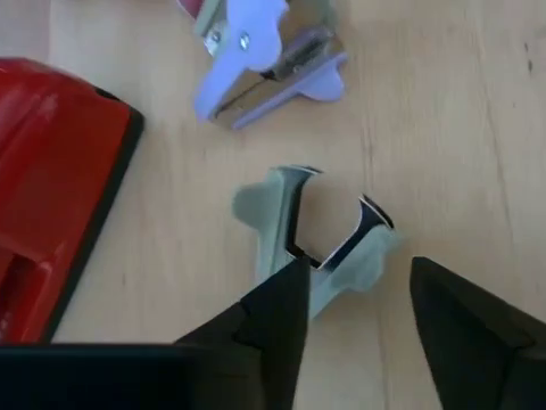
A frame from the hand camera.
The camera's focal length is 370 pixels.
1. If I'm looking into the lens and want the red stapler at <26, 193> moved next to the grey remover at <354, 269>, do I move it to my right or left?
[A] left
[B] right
[A]
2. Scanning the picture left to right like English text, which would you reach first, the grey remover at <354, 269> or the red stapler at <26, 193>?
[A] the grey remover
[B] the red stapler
[B]
